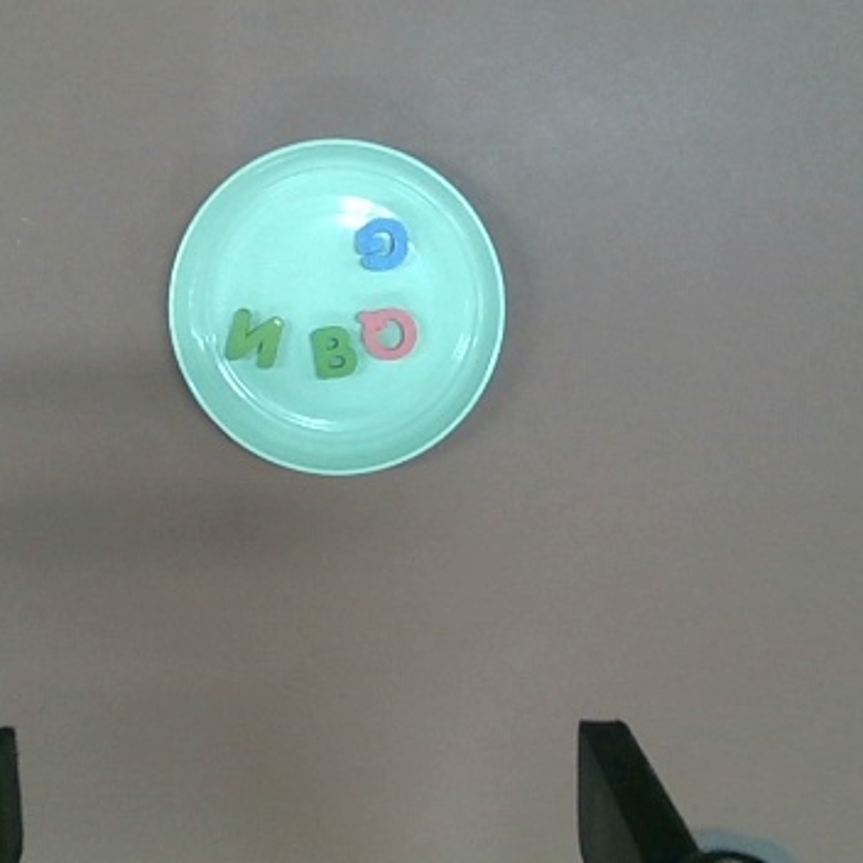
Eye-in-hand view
1. width of the green plate @ 337,280 less than 34 cm? (yes/no)
yes
2. left or right: which way should the green letter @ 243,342 move to be centred horizontally in the shot?
right
3. How must the green plate @ 337,280 translate in the camera frame (left/right, up/down, forward/back) to arrive where the green letter @ 243,342 is?
5.7 cm left, then 3.7 cm down, then 0.5 cm forward
